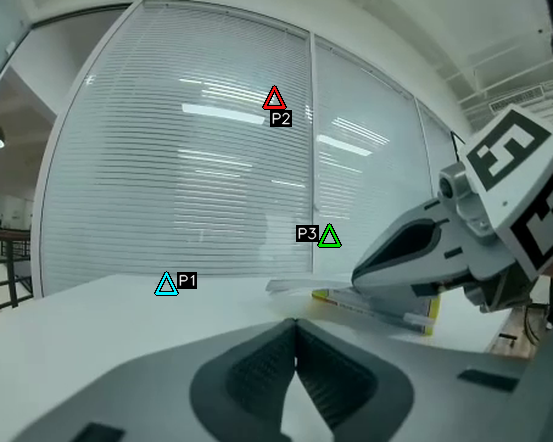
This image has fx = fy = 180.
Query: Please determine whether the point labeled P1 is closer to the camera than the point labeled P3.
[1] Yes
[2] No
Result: 1
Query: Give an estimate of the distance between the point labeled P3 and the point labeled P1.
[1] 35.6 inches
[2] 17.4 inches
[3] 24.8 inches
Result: 3
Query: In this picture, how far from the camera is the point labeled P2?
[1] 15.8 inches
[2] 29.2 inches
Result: 2
